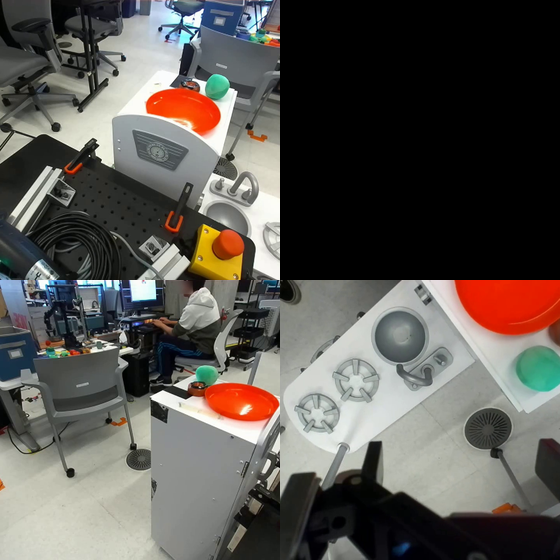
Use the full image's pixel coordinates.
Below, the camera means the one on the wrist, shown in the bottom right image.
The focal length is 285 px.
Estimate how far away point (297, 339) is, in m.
1.25
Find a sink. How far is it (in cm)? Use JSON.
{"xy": [400, 336], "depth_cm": 82.6}
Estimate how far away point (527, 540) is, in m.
0.09
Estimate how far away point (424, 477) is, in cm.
152.7
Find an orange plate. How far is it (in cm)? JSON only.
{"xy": [521, 303], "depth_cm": 40.7}
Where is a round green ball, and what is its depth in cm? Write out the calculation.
Location: (541, 368)
Edge pixels: (524, 350), (556, 387)
Span in pixels = √((556 - 524)² + (387 - 350)²) = 49 px
Physical span ≈ 7.1 cm
Depth = focal length · physical span / span in pixels = 285 · 7.1 / 49 = 41.3 cm
